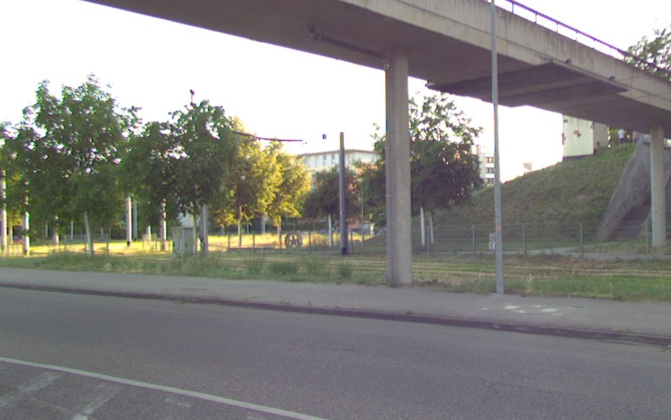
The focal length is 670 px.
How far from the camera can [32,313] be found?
13.7m

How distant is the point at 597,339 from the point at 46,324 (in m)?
8.99

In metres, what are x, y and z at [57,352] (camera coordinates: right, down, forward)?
(-3.48, 1.75, 8.96)

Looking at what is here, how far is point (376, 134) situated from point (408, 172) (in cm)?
2053

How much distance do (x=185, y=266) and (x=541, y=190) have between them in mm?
26298

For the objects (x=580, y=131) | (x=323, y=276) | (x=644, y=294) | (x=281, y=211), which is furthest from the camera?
(x=281, y=211)

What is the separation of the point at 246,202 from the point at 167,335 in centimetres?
4555

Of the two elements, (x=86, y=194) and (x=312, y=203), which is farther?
(x=312, y=203)

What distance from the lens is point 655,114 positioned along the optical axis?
89.6 ft

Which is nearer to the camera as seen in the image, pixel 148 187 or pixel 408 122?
pixel 408 122

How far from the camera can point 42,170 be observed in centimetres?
2927

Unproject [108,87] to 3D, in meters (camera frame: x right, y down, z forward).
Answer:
(-9.71, -5.13, 30.63)

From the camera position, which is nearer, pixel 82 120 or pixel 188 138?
pixel 188 138

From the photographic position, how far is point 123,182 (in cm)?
2445

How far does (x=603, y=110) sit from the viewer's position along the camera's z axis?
26084 mm

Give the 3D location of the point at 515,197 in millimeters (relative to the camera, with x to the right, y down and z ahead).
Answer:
(12003, -830, 43632)

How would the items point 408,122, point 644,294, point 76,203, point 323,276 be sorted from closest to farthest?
1. point 644,294
2. point 408,122
3. point 323,276
4. point 76,203

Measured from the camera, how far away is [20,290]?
66.3 feet

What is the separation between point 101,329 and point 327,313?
3.90m

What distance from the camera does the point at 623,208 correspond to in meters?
38.8

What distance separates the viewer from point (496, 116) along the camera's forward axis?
14.0 meters

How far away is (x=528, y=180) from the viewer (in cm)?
4513

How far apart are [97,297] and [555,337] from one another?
12.2 metres
